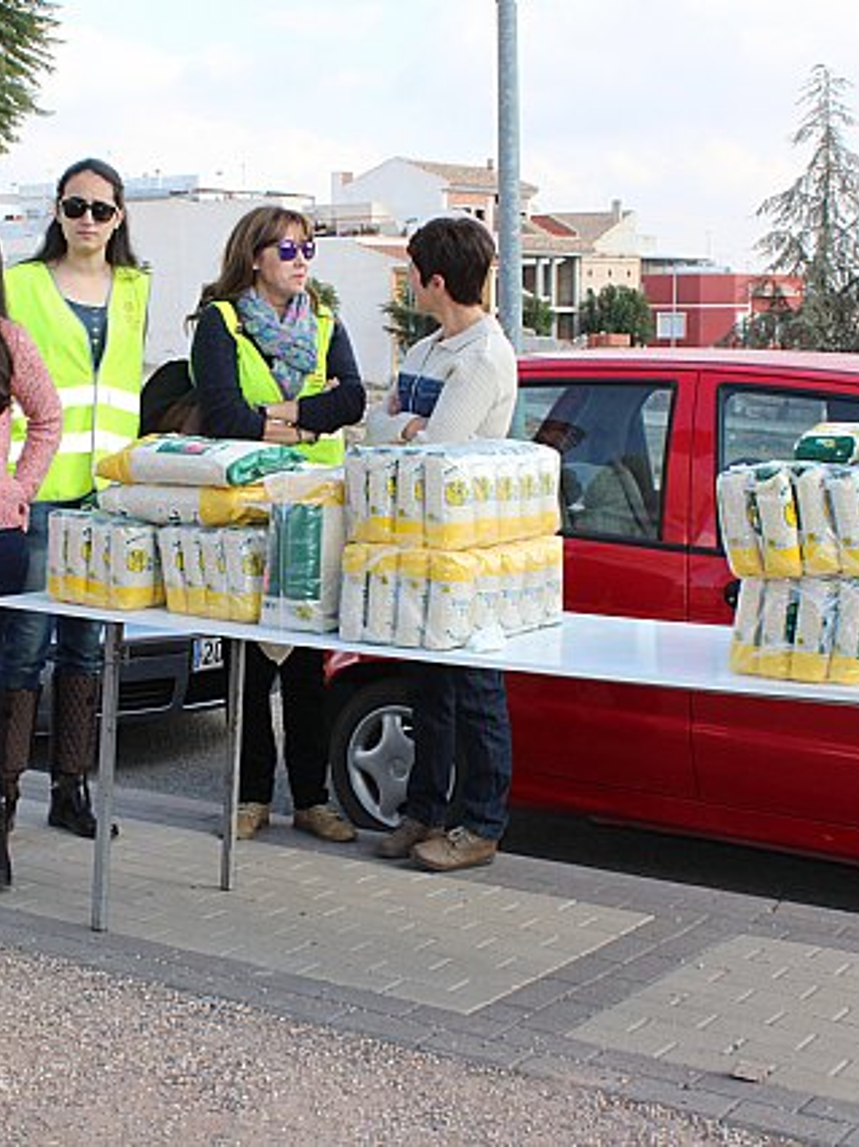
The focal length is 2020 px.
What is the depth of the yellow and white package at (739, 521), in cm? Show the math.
Edges: (733, 466), (742, 578)
Real size ≈ 26.6 cm
Apparent size = √((742 − 733)² + (578 − 466)²) = 112 px
Depth = focal length × real size ÷ apparent size = 2020 × 26.6 ÷ 112 = 479.8 cm
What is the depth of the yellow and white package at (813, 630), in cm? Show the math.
Edges: (820, 578), (808, 683)
Real size ≈ 24.1 cm
Apparent size = √((820 − 808)² + (683 − 578)²) = 106 px
Depth = focal length × real size ÷ apparent size = 2020 × 24.1 ÷ 106 = 459.3 cm
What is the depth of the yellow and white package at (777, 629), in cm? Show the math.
Edges: (782, 579), (772, 679)
Real size ≈ 23.2 cm
Apparent size = √((782 − 772)² + (679 − 579)²) = 100 px
Depth = focal length × real size ÷ apparent size = 2020 × 23.2 ÷ 100 = 468.6 cm
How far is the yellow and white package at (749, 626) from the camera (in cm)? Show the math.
Edges: (752, 578), (742, 674)
Real size ≈ 22.6 cm
Apparent size = √((752 − 742)² + (674 − 578)²) = 97 px
Depth = focal length × real size ÷ apparent size = 2020 × 22.6 ÷ 97 = 470.6 cm
